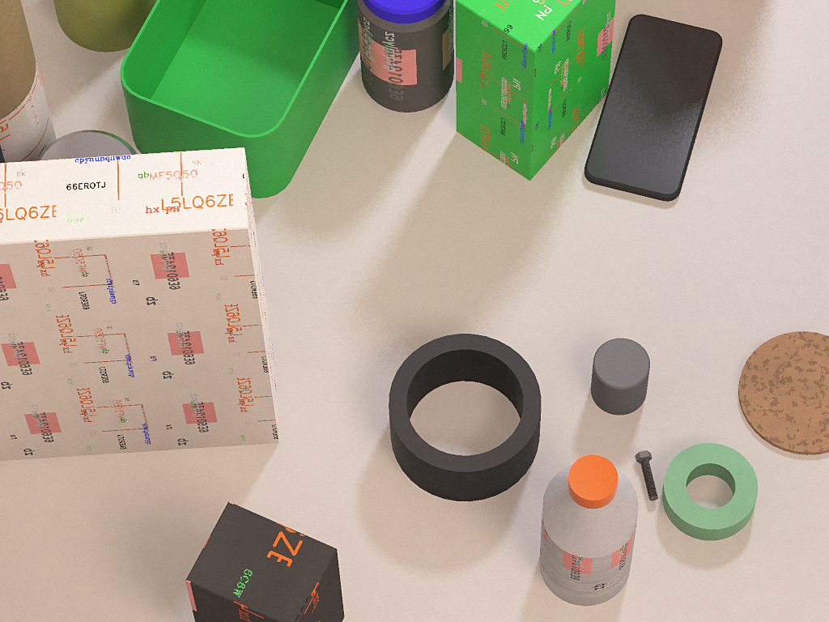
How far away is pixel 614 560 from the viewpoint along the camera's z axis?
5.745 ft

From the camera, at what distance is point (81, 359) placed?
5.696ft

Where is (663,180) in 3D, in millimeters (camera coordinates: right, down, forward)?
(172, -90, 1942)

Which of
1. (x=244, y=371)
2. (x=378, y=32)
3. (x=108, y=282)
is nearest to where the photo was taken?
(x=108, y=282)

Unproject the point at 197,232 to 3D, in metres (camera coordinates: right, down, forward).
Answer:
(-0.123, -0.045, 1.602)

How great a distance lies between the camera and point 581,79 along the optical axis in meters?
1.92

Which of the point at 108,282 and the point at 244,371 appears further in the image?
the point at 244,371

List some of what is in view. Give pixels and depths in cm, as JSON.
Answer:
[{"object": "bolt", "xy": [647, 473], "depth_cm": 184.3}]

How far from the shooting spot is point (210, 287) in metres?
1.66

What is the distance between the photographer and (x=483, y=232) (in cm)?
193.5

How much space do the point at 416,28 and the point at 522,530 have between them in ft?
1.12

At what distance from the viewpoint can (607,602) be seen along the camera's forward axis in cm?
181.1

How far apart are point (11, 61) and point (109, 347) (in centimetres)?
19.5

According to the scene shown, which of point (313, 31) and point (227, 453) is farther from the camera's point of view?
point (313, 31)

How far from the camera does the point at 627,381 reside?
1835 millimetres

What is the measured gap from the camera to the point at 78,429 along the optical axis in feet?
5.99

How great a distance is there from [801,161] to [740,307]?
0.404ft

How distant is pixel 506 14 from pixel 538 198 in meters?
0.17
